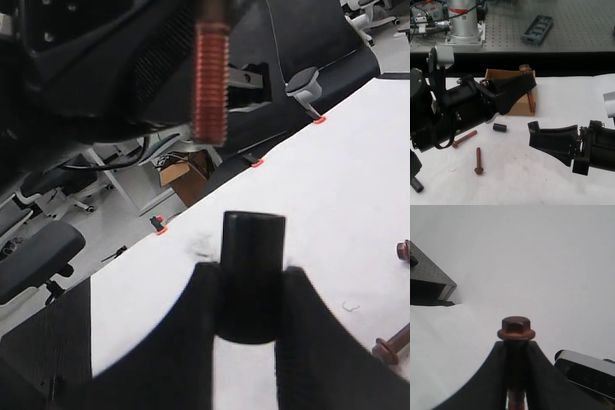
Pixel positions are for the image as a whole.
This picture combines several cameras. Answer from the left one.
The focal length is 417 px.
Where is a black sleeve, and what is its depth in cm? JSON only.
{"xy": [254, 273], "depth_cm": 10.8}
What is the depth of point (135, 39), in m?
0.118
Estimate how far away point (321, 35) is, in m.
1.979
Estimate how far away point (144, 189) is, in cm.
322.9
